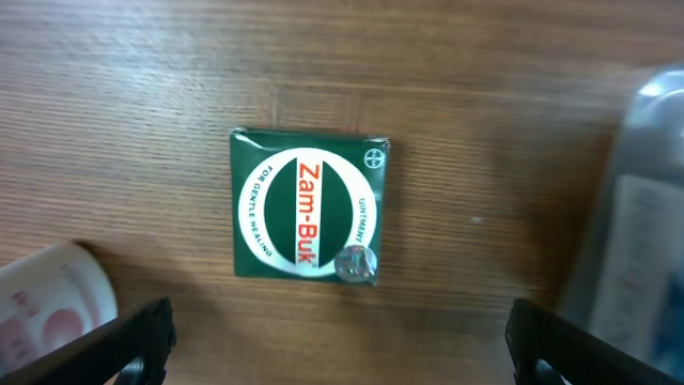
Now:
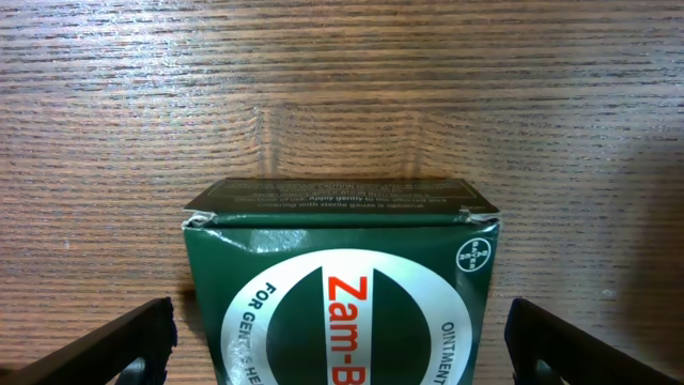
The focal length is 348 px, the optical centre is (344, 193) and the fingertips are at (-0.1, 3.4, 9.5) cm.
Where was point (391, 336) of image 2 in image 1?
[331, 203]
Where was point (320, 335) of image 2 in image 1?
[293, 200]
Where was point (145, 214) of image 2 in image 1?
[199, 144]
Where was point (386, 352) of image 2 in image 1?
[328, 214]
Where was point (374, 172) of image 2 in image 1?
[333, 128]
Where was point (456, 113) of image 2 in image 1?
[380, 98]
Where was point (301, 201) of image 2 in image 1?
[290, 130]
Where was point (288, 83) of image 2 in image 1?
[288, 74]
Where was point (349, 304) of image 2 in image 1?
[309, 181]
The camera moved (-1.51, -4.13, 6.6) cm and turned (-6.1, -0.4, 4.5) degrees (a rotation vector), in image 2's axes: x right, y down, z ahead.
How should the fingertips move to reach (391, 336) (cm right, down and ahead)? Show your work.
In image 1: (331, 203)
Lens distortion: small
With the camera's turn undone = (331, 203) rotated by (6.1, 0.4, -4.5) degrees = (333, 167)
Shift in y = 167 − 336 = -169 px
Pixels from centre = 167 − 193 = -26 px
Depth = (focal length × move down − pixels from centre × move ahead) ÷ shift = (348 × (-4.13) − (-26) × 6.6) ÷ (-169) = (-1437.24 − (-171.6)) ÷ (-169) = -1265.64 ÷ (-169) = 7.5 cm
Right of the camera = (x − centre x) × depth ÷ focal length = (391 − 344) × 7.5 ÷ 348 = 1.0 cm
Down from the camera = (y − centre y) × depth ÷ focal length = (336 − 193) × 7.5 ÷ 348 = 3.1 cm
Offset = (right, down, depth) − fingertips = (1.0, 3.1, 7.5) − (-0.1, 3.4, 9.5) = (1.1, -0.3, -2.0) cm
Would closing now pinch that exact spot? maybe
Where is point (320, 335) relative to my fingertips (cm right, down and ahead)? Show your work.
In image 1: (293, 200)
Lens distortion: small
With the camera's turn undone = (293, 200) rotated by (6.1, 0.4, -4.5) degrees = (295, 167)
Shift in y = 167 − 335 = -168 px
Pixels from centre = 167 − 193 = -26 px
Depth = (focal length × move down − pixels from centre × move ahead) ÷ shift = (348 × (-4.13) − (-26) × 6.6) ÷ (-168) = (-1437.24 − (-171.6)) ÷ (-168) = -1265.64 ÷ (-168) = 7.5 cm
Right of the camera = (x − centre x) × depth ÷ focal length = (320 − 344) × 7.5 ÷ 348 = -0.5 cm
Down from the camera = (y − centre y) × depth ÷ focal length = (335 − 193) × 7.5 ÷ 348 = 3.1 cm
Offset = (right, down, depth) − fingertips = (-0.5, 3.1, 7.5) − (-0.1, 3.4, 9.5) = (-0.4, -0.3, -2.0) cm
Would closing now pinch that exact spot? maybe
